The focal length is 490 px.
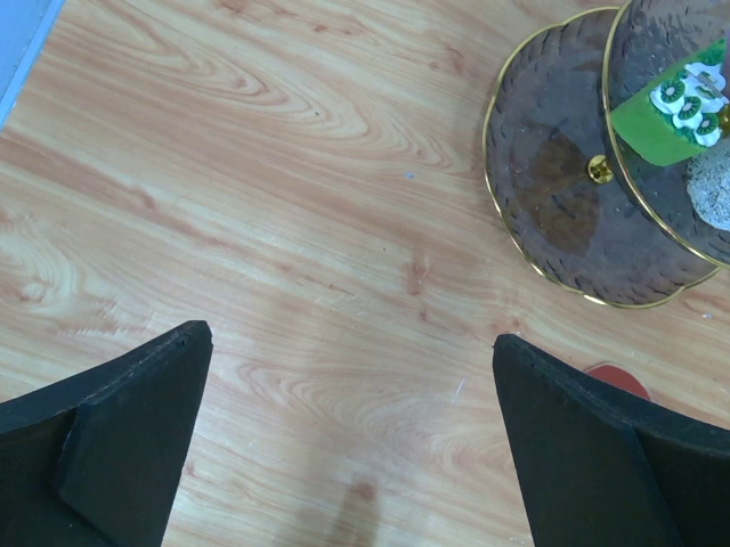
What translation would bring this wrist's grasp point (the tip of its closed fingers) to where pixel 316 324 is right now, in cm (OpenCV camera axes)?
(-3.3, 1.9, 22.6)

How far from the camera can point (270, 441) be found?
36.3 cm

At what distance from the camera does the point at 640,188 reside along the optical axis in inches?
11.63

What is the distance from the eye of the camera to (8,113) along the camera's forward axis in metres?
0.345

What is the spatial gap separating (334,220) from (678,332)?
1.025 feet

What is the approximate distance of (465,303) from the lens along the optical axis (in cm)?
39.6

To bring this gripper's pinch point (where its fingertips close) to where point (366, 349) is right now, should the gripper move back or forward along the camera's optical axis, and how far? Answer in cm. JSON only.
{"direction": "forward", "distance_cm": 23.1}

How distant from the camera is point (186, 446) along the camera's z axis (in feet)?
0.426

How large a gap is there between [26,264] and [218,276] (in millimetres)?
134

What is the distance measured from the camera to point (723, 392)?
43.3 cm

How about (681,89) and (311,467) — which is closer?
(681,89)

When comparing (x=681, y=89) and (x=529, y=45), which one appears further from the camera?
(x=529, y=45)

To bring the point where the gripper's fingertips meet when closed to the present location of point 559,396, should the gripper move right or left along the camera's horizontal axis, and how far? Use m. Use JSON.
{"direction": "right", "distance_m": 0.044}

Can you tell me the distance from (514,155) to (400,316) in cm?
15.3

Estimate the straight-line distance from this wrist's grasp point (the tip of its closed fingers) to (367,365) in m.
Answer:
0.236

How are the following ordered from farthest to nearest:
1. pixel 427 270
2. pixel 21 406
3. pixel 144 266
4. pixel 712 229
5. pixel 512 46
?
pixel 512 46, pixel 427 270, pixel 144 266, pixel 712 229, pixel 21 406

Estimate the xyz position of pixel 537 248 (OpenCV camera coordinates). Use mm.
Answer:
(133, -19, 383)

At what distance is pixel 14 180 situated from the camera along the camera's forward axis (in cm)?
34.3

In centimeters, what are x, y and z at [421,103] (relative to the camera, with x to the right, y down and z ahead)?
(4.5, -13.8, 40.0)

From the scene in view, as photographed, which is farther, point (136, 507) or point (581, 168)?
point (581, 168)

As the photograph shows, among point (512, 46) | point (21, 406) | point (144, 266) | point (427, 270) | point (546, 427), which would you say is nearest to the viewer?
point (21, 406)

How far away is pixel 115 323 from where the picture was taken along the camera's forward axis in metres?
0.349

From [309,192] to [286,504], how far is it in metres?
0.236

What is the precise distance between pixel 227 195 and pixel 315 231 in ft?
0.234

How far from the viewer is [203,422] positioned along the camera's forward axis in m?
0.355

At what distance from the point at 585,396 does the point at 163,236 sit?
0.330 m

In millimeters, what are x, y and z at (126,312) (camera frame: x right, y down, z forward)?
(-173, 28, 351)
